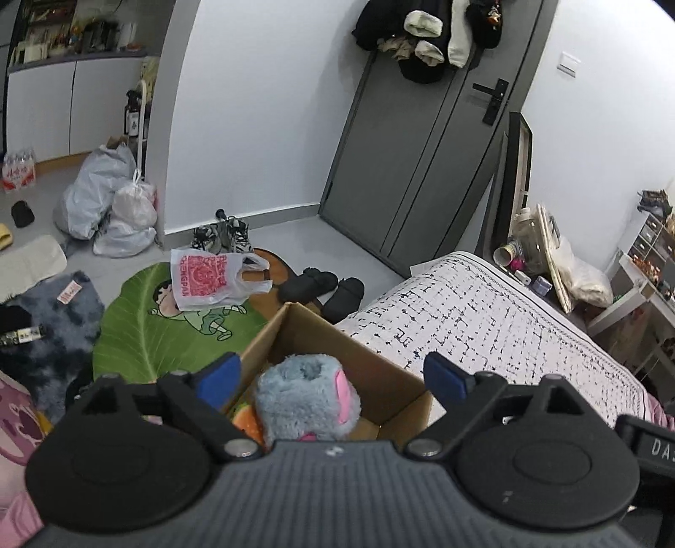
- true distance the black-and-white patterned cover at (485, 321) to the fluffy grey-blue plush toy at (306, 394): 447 mm
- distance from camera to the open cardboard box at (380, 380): 281 mm
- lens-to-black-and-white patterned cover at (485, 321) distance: 549 mm
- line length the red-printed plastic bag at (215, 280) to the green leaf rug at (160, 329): 248 mm
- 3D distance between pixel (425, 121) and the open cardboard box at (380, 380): 1307 mm
